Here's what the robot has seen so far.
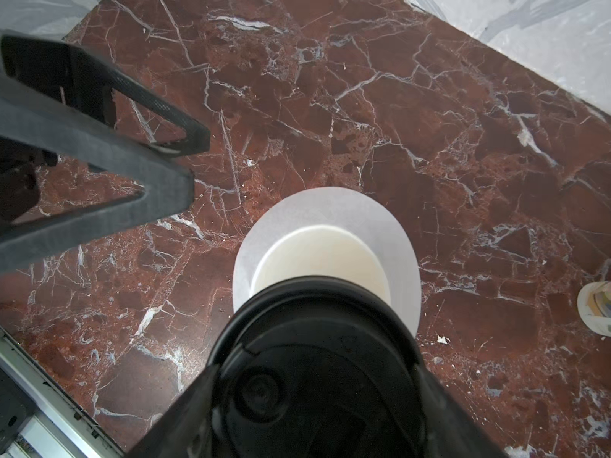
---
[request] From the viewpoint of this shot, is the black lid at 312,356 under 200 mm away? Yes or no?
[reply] yes
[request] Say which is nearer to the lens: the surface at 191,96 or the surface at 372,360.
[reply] The surface at 372,360, I think.
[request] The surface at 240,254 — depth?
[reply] 170 mm from the camera.
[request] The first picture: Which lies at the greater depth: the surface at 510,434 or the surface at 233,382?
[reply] The surface at 510,434 is farther.
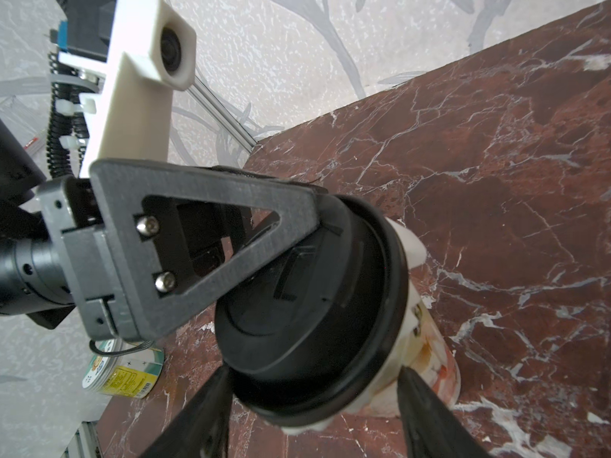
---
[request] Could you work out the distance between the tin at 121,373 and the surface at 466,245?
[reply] I'd say 519 mm.
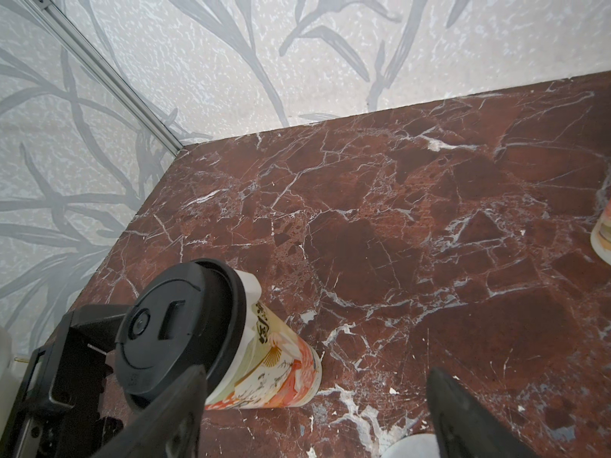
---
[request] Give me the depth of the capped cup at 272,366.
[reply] Approximately 181 mm.
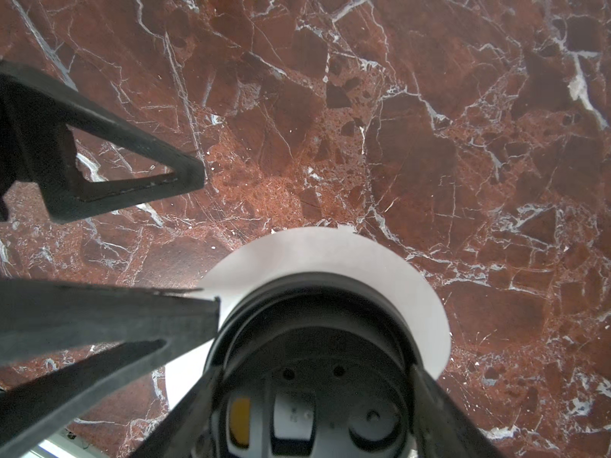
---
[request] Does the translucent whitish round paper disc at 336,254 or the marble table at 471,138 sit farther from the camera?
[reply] The marble table lies farther out.
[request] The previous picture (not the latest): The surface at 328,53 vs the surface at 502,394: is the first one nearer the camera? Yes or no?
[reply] no
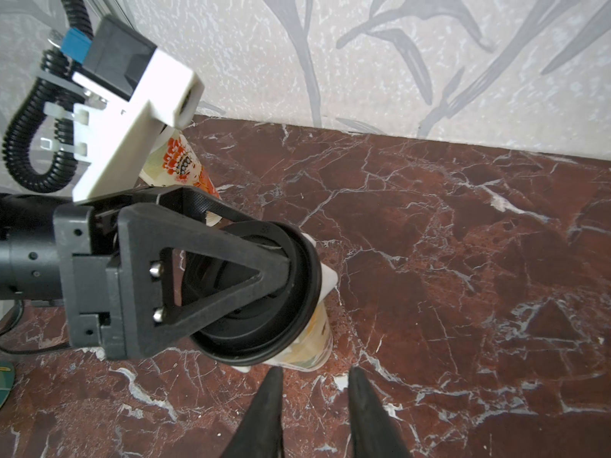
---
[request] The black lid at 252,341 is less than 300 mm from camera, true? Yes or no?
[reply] yes
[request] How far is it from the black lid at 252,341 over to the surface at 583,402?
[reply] Estimated: 303 mm.
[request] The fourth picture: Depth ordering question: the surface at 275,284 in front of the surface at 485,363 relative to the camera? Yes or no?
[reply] yes
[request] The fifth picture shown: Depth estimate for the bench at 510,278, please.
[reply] Somewhere near 288 mm.
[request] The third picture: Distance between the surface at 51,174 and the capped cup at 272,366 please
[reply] About 694 mm.
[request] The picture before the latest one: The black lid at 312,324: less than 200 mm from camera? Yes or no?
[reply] yes
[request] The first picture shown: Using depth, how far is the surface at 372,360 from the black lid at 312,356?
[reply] roughly 20 mm
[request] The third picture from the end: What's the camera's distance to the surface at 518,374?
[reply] 211 mm, roughly.
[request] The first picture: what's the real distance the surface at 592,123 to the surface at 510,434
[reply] The distance is about 413 mm.
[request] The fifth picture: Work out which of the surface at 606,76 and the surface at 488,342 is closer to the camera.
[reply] The surface at 488,342 is closest.
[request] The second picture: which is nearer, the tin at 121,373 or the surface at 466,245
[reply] The surface at 466,245 is nearer.
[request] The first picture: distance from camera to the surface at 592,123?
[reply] 361 mm from the camera.
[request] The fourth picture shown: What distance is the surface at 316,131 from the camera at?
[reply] Estimated at 274 mm.
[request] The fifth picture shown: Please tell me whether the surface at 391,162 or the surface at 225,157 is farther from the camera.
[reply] The surface at 225,157.
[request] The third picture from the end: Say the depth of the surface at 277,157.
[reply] It's roughly 533 mm from the lens.
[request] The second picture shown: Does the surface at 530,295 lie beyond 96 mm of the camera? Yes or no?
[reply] yes
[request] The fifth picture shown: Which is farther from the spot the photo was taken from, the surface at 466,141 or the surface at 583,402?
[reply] The more distant is the surface at 466,141.
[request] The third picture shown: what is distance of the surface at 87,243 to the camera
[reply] 636 mm.
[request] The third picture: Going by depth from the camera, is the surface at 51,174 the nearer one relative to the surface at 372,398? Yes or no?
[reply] no
